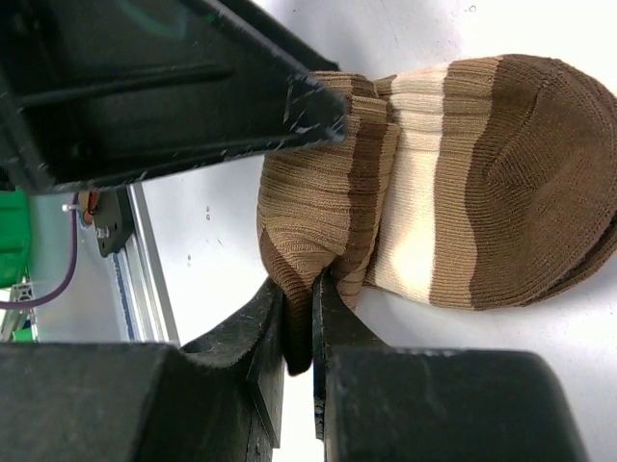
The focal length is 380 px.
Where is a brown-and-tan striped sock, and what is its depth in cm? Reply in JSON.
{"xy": [320, 194], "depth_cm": 12.2}
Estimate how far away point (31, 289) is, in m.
0.676
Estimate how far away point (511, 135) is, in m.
0.102
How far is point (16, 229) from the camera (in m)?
0.610
